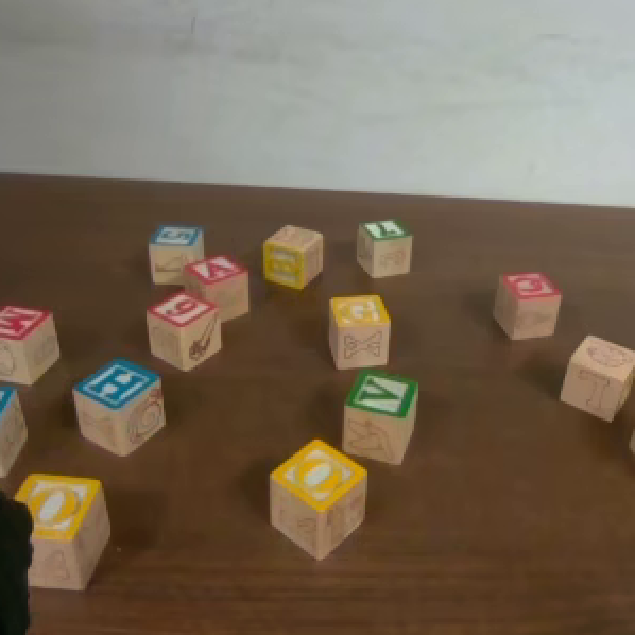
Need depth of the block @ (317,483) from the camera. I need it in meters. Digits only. 0.287
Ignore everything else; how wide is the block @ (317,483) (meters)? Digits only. 0.043
